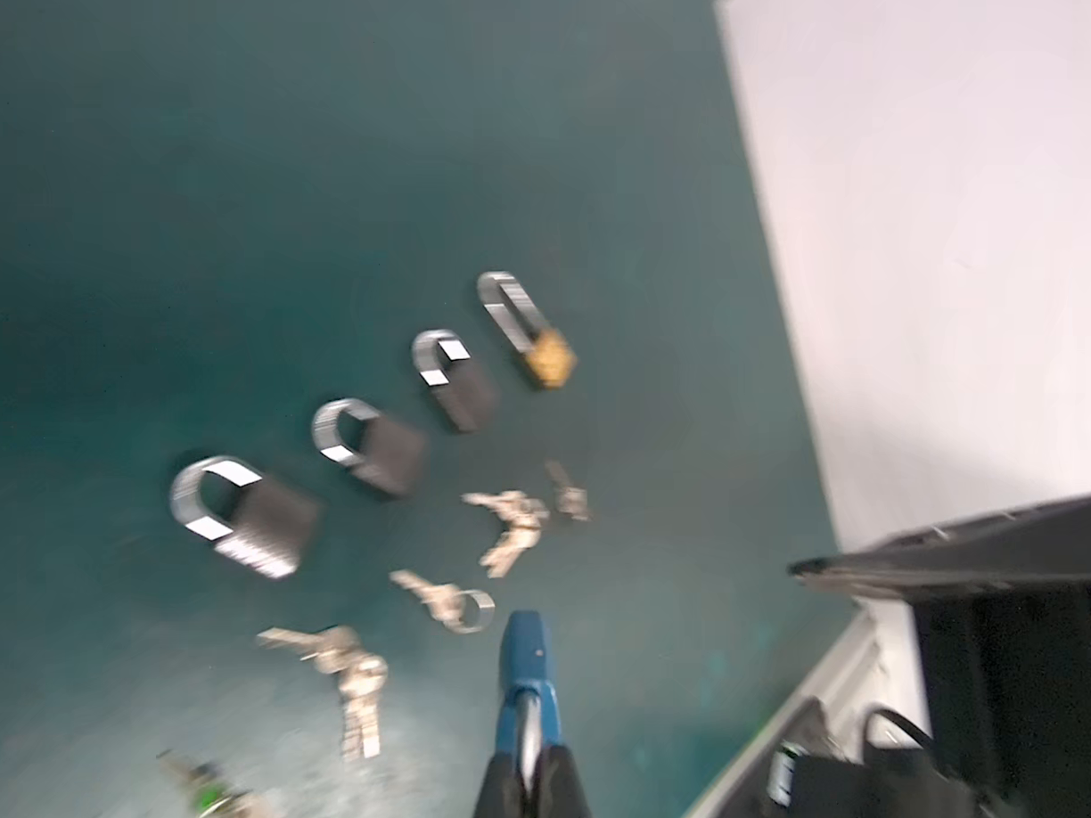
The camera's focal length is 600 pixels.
**Question:** If each half of the frame held a separate inventory, which half's inventory, left or right, would contain the padlock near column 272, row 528?
**Answer:** left

**Question:** Which edge of the photo, left or right, is the padlock nearer to?
**Answer:** left

**Question:** Scanning the photo bottom row first and moving up, which gets encountered later, the key near column 366, row 674 or the lock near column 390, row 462?
**Answer:** the lock

